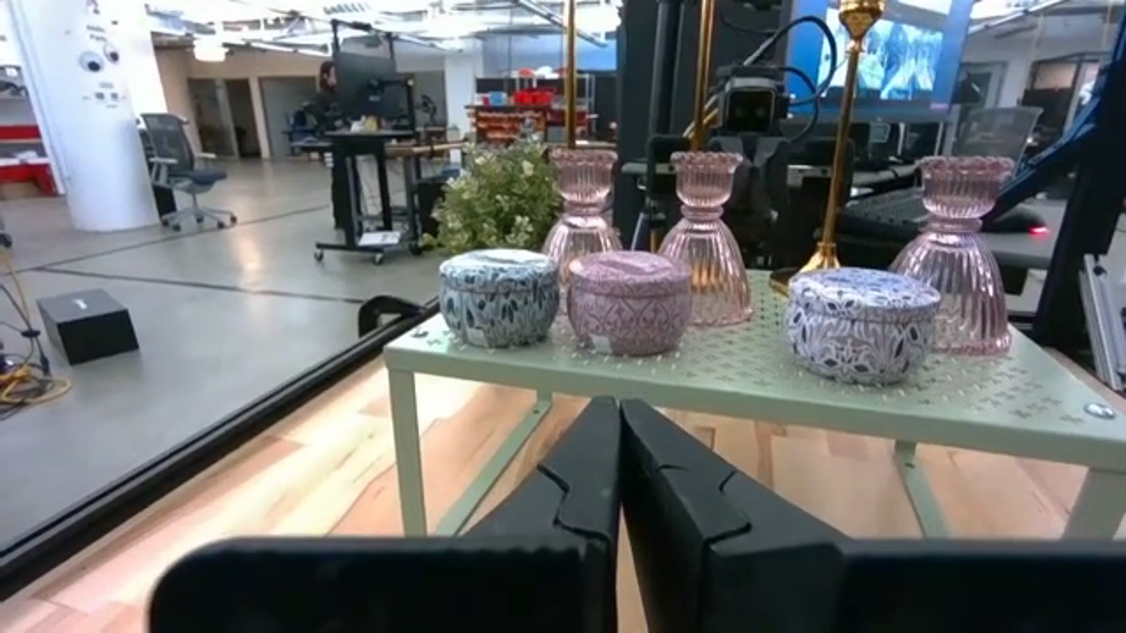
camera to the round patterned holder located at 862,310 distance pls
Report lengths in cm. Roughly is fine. 26
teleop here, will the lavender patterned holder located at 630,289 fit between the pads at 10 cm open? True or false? True.
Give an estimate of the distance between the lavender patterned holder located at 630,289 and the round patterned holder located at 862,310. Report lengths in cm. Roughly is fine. 11
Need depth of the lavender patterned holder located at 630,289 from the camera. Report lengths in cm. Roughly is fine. 29
